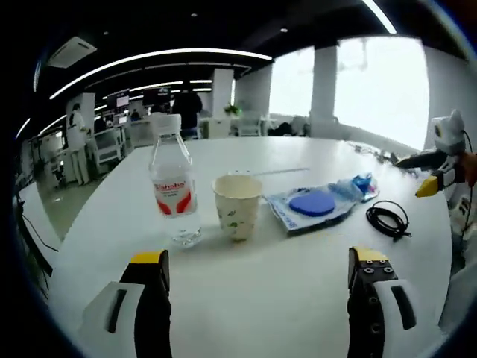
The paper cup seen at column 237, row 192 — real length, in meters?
0.10 m

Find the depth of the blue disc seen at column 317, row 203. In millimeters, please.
310 mm

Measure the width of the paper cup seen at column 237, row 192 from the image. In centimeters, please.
5 cm

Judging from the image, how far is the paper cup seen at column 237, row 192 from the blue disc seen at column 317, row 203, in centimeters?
17 cm

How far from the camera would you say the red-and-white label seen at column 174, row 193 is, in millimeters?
159 mm

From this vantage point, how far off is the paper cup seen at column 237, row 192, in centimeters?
24 cm

